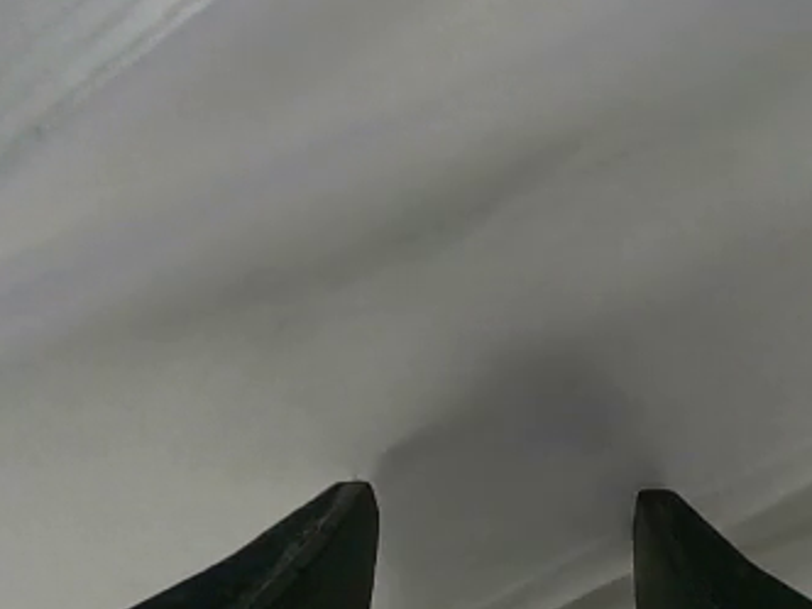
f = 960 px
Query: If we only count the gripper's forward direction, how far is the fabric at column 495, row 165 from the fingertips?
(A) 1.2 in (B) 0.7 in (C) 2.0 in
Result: A
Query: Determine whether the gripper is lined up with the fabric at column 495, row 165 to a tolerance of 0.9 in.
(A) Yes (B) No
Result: B
